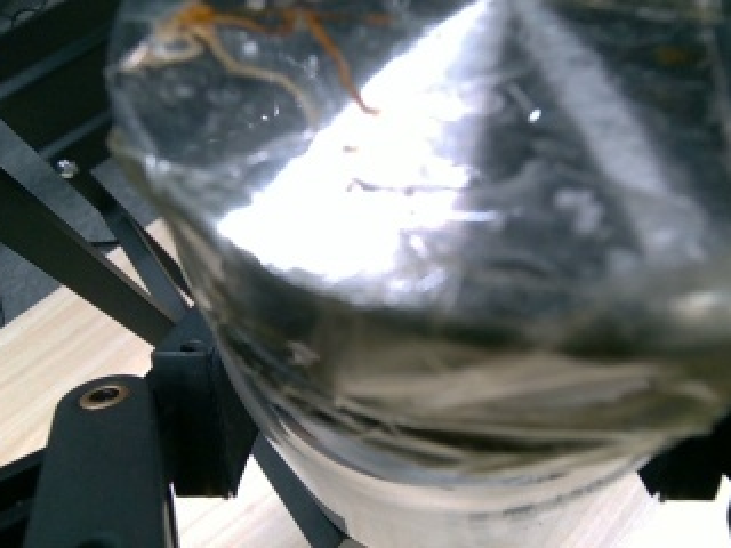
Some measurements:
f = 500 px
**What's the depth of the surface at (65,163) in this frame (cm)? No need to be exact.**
From the lens, the surface at (65,163) is about 21 cm away.

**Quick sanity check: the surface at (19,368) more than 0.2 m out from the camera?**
Yes.

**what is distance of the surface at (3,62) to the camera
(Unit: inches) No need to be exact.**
In camera coordinates, the surface at (3,62) has a depth of 7 in.

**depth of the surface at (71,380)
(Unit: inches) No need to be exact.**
The camera is separated from the surface at (71,380) by 13 in.

